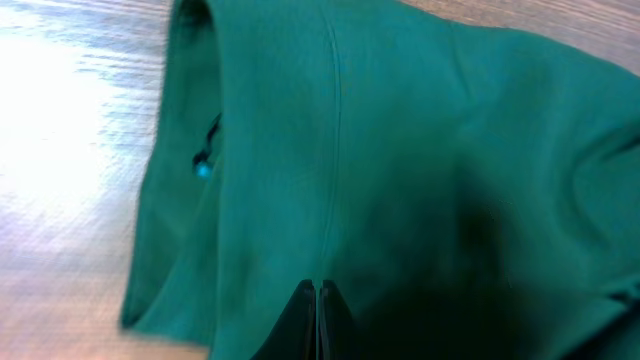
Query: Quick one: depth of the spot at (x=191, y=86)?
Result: 13.6 cm
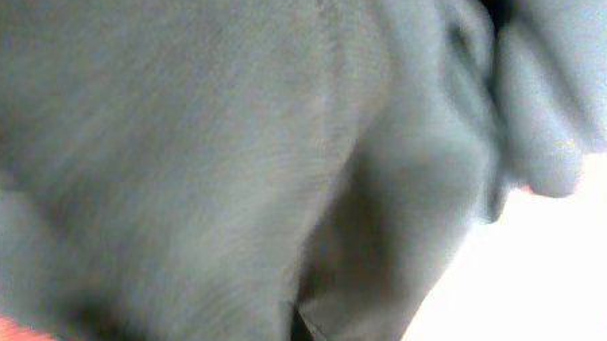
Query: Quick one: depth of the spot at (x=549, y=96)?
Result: 20.1 cm
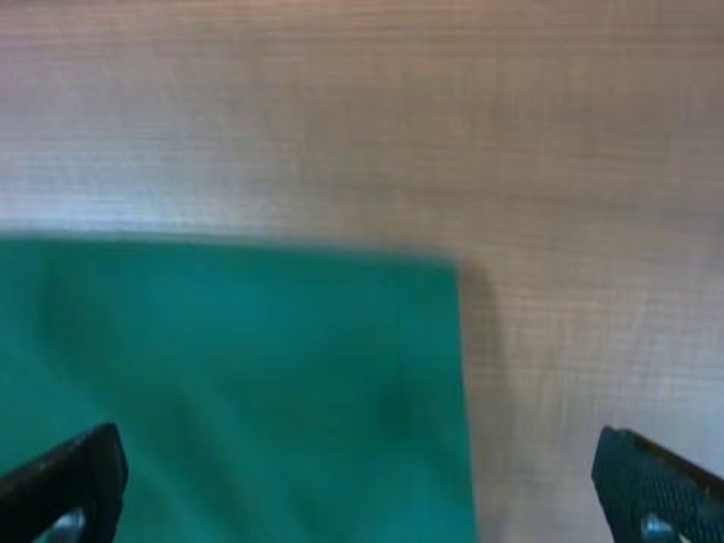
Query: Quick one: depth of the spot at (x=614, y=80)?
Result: 19.0 cm
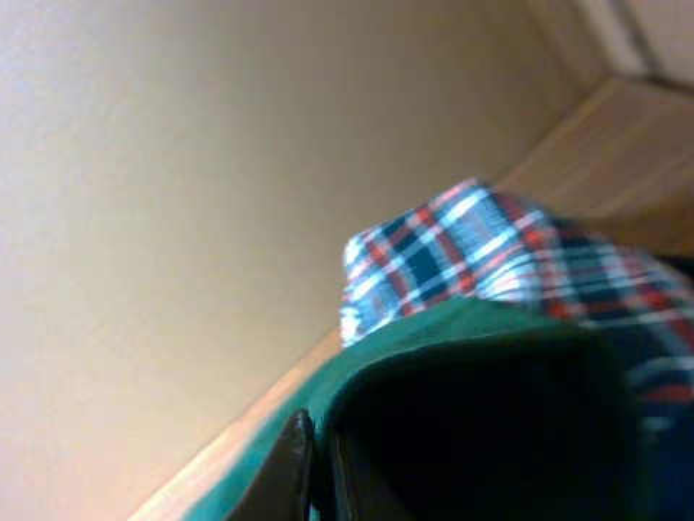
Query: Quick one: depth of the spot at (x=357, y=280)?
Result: 27.9 cm
